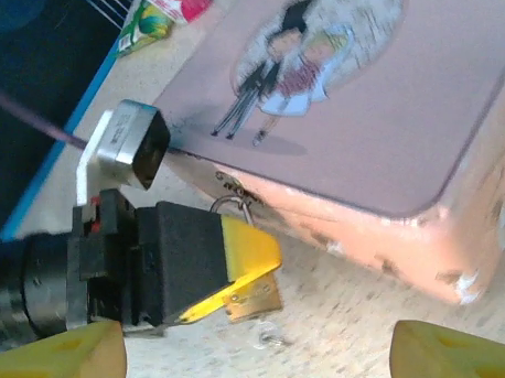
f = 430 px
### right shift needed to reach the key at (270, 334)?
Yes.

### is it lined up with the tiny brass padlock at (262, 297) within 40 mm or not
No.

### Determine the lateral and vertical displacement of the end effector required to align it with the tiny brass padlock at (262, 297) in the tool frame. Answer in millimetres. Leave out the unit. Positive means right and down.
(5, 82)

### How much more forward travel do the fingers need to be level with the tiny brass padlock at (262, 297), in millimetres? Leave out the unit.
110

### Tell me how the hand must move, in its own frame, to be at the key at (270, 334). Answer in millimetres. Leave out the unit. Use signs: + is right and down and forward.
(11, 149, 149)

